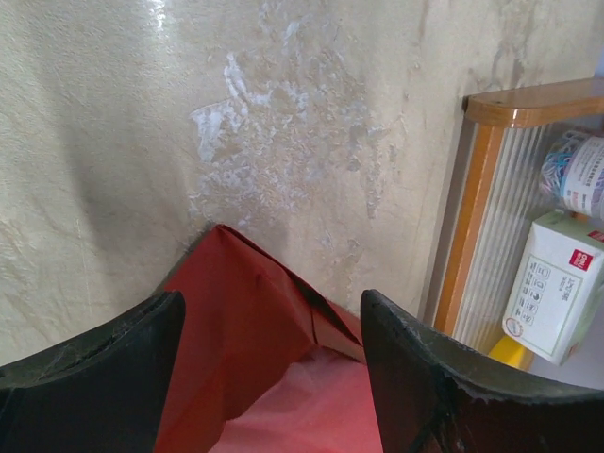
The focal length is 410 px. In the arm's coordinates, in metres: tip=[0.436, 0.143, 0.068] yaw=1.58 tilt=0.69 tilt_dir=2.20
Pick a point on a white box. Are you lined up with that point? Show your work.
White box: pixel (572, 252)
Where the gripper would land, going straight down: (255, 282)
Offset right in the picture: about 0.251 m
Offset up in the picture: about -0.056 m, ignoring height (the point only appears above the landing spot because of the viewpoint)
Picture right, in the arm's axes = (cos(yaw), sin(yaw)) = (cos(1.58), sin(1.58)) = (-0.009, 1.000)
Picture up, in the arm's axes = (-sin(yaw), cos(yaw)) = (-1.000, -0.009)
Move = offset right * picture right + offset up * picture up = 0.251 * (-0.009, 1.000) + (-0.056) * (-1.000, -0.009) = (0.054, 0.252) m
Goal = tip + move = (0.436, 0.143) + (0.054, 0.252) = (0.490, 0.395) m
Distance to move = sqrt(0.054^2 + 0.252^2) = 0.258 m
Lined up (within 0.02 m)? 0.258 >= 0.02, so no
